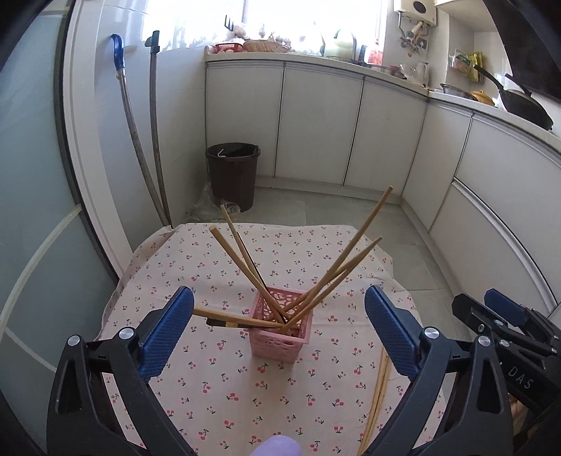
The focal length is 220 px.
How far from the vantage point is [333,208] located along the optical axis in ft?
3.837

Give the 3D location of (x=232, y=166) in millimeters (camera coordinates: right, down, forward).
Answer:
(-201, -265, 879)

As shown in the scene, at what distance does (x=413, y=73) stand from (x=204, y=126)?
1459 millimetres

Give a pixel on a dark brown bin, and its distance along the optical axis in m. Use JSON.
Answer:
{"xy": [232, 172], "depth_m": 0.896}

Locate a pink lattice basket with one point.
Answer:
(280, 331)

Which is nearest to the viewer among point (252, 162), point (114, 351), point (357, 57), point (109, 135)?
point (114, 351)

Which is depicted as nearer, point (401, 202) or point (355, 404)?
point (355, 404)

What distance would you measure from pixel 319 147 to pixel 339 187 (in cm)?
27.9

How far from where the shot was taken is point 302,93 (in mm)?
912

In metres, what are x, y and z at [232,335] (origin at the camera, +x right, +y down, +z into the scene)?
(-0.077, 0.173, 0.316)

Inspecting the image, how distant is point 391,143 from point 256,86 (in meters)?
0.781

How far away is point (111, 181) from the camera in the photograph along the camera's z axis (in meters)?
0.431

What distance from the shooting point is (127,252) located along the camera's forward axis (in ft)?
1.329

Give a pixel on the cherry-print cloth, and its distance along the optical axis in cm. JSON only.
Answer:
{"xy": [217, 266], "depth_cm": 42.4}

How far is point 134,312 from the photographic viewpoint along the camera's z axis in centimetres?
31.1

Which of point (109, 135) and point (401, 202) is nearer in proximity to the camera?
point (109, 135)

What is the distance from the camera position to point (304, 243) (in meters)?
0.505

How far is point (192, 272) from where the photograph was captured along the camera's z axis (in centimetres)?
40.6

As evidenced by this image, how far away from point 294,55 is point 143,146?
0.788m

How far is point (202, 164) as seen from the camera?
1.082m
